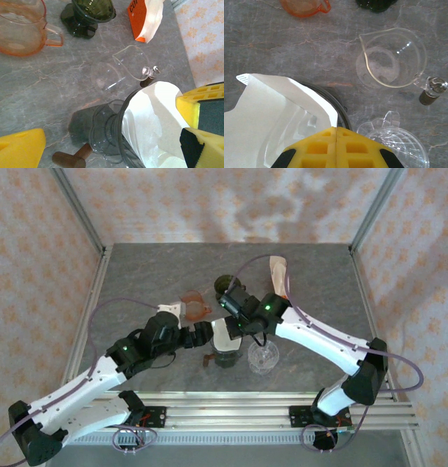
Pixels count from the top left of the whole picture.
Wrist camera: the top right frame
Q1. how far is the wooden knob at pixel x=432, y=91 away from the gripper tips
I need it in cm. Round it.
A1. It's 15 centimeters.

